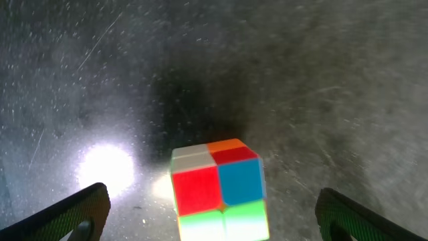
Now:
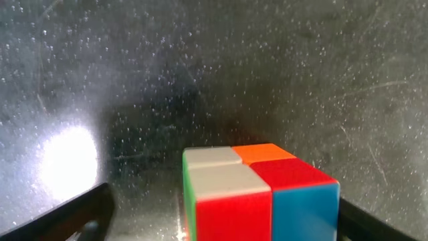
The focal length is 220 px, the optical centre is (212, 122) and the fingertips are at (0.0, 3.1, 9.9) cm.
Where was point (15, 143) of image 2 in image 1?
[66, 150]
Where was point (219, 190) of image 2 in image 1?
[188, 166]
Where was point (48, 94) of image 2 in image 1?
[84, 117]
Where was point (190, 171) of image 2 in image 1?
[175, 160]
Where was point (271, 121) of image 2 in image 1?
[235, 124]
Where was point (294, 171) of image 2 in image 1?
[235, 153]
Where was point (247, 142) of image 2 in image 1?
[218, 140]
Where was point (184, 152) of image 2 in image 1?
[174, 149]
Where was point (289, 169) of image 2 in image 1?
[234, 153]
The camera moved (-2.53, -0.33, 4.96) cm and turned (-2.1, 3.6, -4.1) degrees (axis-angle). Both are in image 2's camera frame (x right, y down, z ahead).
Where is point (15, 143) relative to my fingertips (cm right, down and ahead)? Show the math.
Match in image 1: (66, 150)
Lens distortion: small
Without the rotation = (66, 150) rotated by (2.1, -3.6, 4.1) degrees = (44, 131)
Shift in x = 44 - 15 = 29 px
Pixels from centre = 44 - 212 = -168 px
Depth = (focal length × move right - pixels from centre × move ahead) / shift = (220 × (-2.53) - (-168) × 4.96) / 29 = (-556.6 - (-833.28)) / 29 = 276.68 / 29 = 9.5 cm
Right of the camera = (x - centre x) × depth / focal length = (15 - 212) × 9.5 / 220 = -8.5 cm
Down from the camera = (y - centre y) × depth / focal length = (143 - 122) × 9.5 / 220 = 0.9 cm
Offset = (right, down, depth) - fingertips = (-8.5, 0.9, 9.5) - (0.0, 3.1, 9.9) = (-8.5, -2.2, -0.4) cm
Between the fingers? no
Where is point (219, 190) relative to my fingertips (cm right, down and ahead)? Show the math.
Match in image 1: (188, 166)
Lens distortion: small
Without the rotation = (188, 166) rotated by (2.1, -3.6, 4.1) degrees = (171, 156)
Shift in x = 171 - 219 = -48 px
Pixels from centre = 171 - 212 = -41 px
Depth = (focal length × move right - pixels from centre × move ahead) / shift = (220 × (-2.53) - (-41) × 4.96) / (-48) = (-556.6 - (-203.36)) / (-48) = -353.24 / (-48) = 7.4 cm
Right of the camera = (x - centre x) × depth / focal length = (219 - 212) × 7.4 / 220 = 0.2 cm
Down from the camera = (y - centre y) × depth / focal length = (190 - 122) × 7.4 / 220 = 2.3 cm
Offset = (right, down, depth) - fingertips = (0.2, 2.3, 7.4) - (0.0, 3.1, 9.9) = (0.2, -0.8, -2.5) cm
Between the fingers? no
